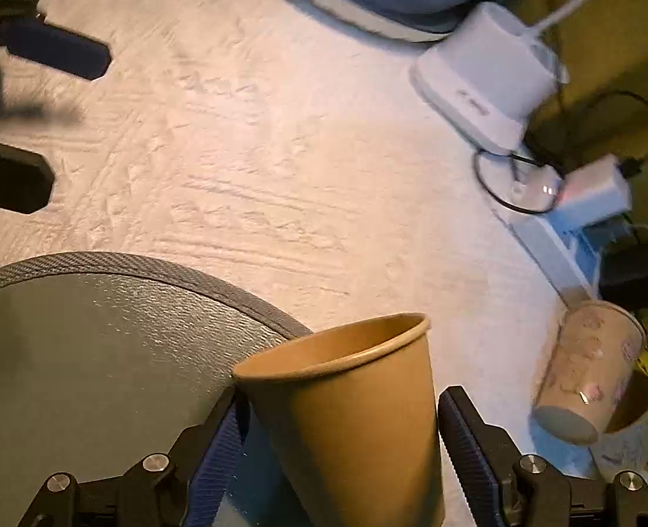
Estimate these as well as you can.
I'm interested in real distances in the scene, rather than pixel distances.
* **range the spot at pixel x=42, y=359 to the spot at pixel x=204, y=87:** 15cm
* **range the spot at pixel x=294, y=102 to the spot at pixel x=344, y=9:** 10cm
* **range the spot at pixel x=47, y=217 to the spot at pixel x=274, y=367:** 12cm
* **lens-to-spot at pixel x=294, y=102 distance:** 19cm
